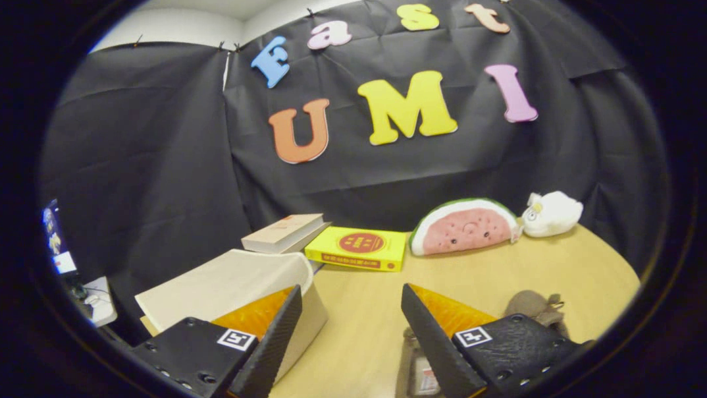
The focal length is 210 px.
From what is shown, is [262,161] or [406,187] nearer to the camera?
[406,187]

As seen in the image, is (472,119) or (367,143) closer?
(472,119)

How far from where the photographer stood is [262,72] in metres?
0.980

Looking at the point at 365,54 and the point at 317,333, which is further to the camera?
the point at 365,54

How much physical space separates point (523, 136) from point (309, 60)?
3.627 ft

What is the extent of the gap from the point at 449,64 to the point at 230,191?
4.341 feet

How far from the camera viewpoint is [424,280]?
0.413 metres

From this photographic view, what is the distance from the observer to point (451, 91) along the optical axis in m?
0.679

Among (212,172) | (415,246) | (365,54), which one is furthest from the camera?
(212,172)

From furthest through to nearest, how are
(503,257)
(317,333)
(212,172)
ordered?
(212,172)
(503,257)
(317,333)

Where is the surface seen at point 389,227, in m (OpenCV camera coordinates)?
(0.150, 0.135, 0.875)

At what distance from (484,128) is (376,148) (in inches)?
18.06

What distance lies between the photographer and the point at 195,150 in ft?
2.928

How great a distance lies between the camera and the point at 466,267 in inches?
16.26

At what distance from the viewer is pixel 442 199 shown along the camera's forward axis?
0.781m

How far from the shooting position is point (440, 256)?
1.624ft

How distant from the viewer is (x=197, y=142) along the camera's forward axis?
0.900 metres

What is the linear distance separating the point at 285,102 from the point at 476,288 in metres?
1.183

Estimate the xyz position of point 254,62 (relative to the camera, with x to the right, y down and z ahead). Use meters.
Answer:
(-0.649, -0.998, 0.976)

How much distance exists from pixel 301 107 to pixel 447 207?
33.79 inches

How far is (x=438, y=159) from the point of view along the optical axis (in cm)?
75.7

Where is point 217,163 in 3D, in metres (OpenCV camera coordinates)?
(-0.766, -0.219, 1.002)

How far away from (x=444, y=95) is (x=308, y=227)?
0.765 m
